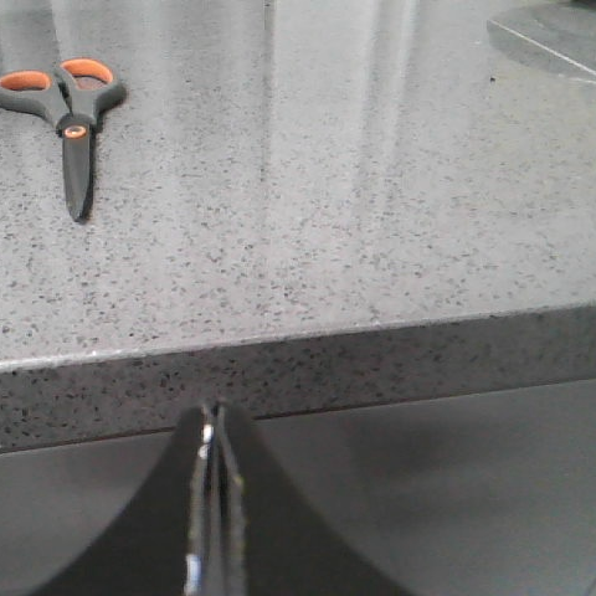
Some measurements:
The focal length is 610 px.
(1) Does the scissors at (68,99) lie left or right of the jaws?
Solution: left
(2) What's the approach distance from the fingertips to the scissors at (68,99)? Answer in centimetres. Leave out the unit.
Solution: 29.4
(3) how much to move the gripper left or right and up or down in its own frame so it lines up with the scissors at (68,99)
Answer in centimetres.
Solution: 8.7 left / 4.6 up
